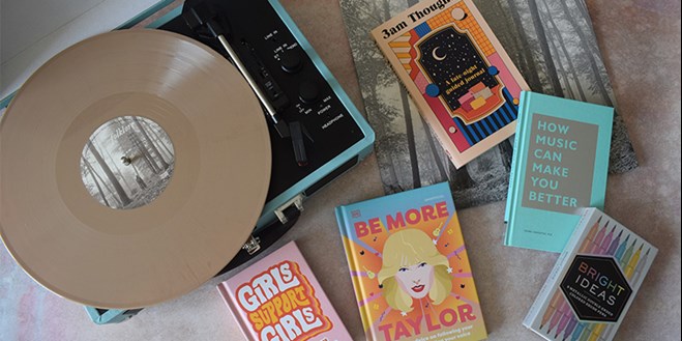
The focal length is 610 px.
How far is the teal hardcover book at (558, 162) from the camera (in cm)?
101.3
